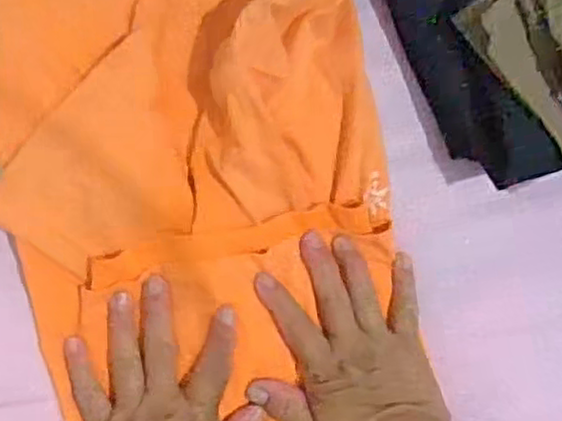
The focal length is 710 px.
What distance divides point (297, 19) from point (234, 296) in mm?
174

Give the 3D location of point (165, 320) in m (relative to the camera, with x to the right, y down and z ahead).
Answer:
(-0.073, 0.070, 0.442)

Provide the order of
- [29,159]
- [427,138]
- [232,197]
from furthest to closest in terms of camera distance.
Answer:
[427,138]
[232,197]
[29,159]

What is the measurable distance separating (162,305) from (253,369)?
0.072 m

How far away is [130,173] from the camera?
1.365 feet

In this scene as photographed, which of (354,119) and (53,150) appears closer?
(53,150)

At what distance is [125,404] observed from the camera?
435 millimetres

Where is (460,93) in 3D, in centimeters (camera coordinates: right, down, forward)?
(11.4, -7.5, 46.2)

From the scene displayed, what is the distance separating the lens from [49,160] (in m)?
0.396

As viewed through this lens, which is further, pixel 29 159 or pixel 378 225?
pixel 378 225

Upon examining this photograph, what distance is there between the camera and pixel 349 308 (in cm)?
46.7

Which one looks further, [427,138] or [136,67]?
[427,138]

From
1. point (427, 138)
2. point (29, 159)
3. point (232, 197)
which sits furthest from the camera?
point (427, 138)

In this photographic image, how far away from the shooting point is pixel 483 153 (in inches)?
18.24

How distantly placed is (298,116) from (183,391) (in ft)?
0.613

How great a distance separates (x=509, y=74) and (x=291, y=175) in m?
0.144

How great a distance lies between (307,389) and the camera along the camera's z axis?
455 mm

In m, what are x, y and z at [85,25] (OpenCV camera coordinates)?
(-0.113, -0.107, 0.400)

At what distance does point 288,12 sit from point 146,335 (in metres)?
0.216

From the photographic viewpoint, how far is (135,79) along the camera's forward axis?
0.417m

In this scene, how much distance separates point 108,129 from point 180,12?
0.086 meters

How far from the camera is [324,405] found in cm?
45.0

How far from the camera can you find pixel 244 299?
0.451 m
